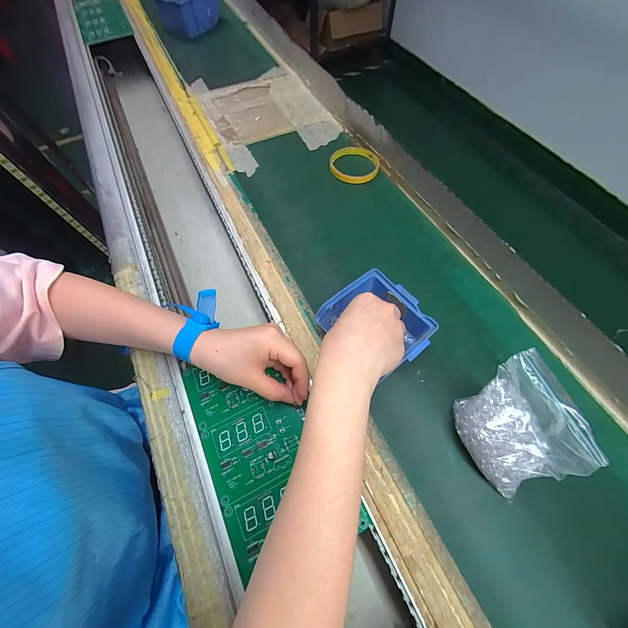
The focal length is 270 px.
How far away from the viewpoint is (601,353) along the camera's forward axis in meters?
0.279

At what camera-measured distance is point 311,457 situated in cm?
19.3

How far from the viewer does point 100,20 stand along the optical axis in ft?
2.611

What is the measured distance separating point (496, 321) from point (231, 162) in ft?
1.584

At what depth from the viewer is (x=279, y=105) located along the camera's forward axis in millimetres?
570

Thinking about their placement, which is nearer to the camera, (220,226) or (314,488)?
(314,488)

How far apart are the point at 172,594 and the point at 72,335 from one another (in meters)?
0.305

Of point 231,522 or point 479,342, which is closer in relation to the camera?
point 231,522

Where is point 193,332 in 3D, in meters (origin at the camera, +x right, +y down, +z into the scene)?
(-0.122, 0.019, 0.278)

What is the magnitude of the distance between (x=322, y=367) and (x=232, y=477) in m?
0.162

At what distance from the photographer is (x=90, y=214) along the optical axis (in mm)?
720

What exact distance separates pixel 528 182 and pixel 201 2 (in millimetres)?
1746

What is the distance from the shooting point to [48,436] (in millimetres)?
202

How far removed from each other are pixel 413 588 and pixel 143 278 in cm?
45.3

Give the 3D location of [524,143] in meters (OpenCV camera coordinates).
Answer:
(1.114, -0.906, 1.454)

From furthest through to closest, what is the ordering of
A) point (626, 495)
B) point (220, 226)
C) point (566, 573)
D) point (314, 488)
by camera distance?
point (220, 226) > point (626, 495) > point (566, 573) > point (314, 488)

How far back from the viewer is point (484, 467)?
25.1cm

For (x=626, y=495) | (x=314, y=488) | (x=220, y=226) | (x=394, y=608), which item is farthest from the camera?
(x=220, y=226)

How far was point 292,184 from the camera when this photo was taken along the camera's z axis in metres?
0.455

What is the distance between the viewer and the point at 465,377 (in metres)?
0.309

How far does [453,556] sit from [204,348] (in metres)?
0.294

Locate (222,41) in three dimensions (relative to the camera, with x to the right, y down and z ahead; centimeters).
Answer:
(-23.9, -71.5, 72.1)

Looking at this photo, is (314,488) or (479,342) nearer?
(314,488)
